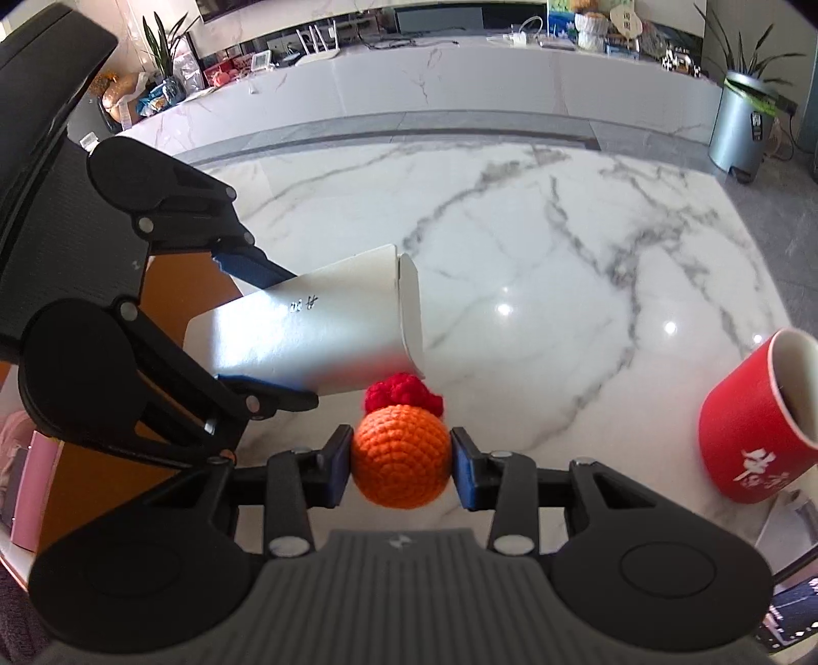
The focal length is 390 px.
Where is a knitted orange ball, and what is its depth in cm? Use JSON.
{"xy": [402, 446], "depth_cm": 11.3}
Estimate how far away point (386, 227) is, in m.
0.37
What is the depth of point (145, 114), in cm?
160.2
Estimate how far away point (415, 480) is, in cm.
11.1
